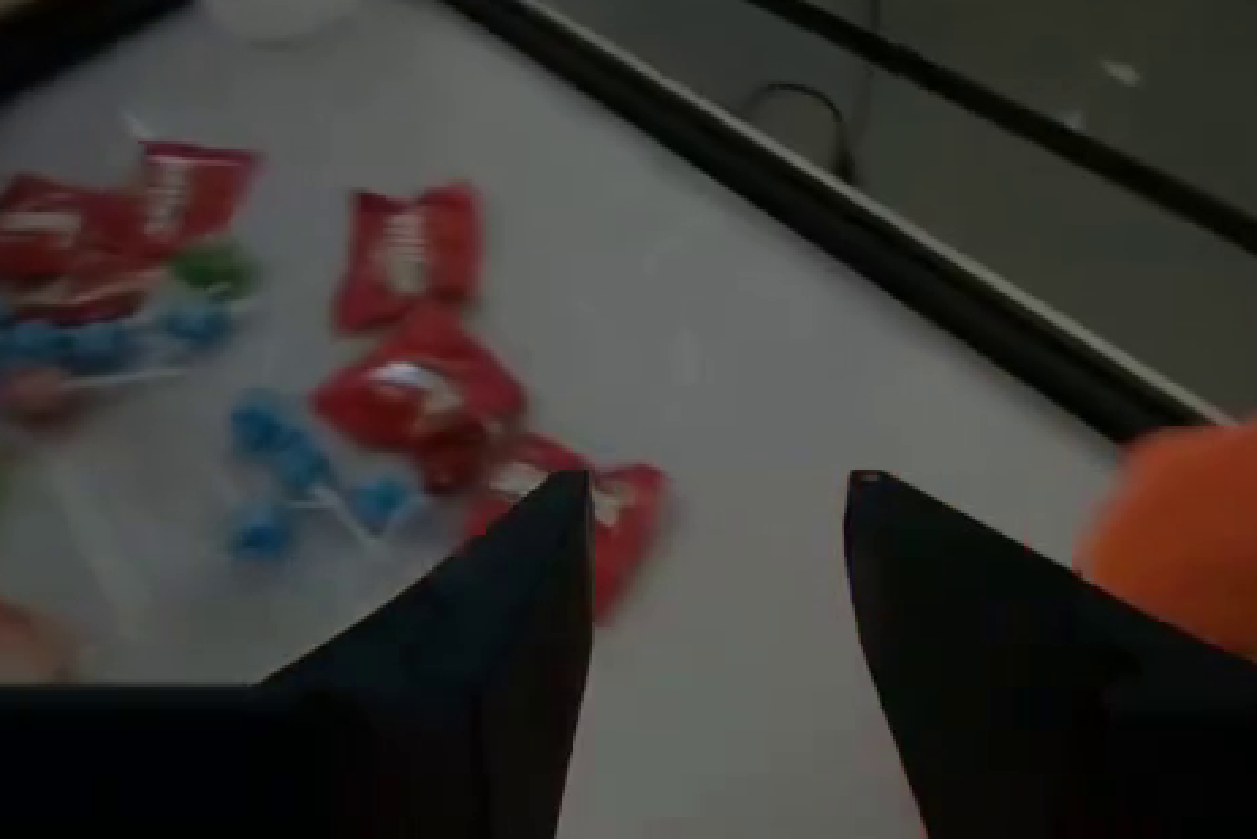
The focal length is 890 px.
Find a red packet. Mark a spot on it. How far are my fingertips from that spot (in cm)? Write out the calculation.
Where the fingertips would meet: at (731, 504), depth ≈ 10.9 cm
Red packet: at (416, 237), depth ≈ 44.2 cm
Ahead = object depth − fingertip depth = 44.2 − 10.9 = 33.3 cm
Right of the fingertips ≈ -12.5 cm
Down from the fingertips ≈ -7.7 cm
Distance = √(ahead² + right² + down²) = √(33.3² + (-12.5)² + (-7.7)²) = 36.4 cm
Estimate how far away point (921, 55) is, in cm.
173.1
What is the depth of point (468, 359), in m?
0.398
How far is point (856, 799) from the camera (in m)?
0.289
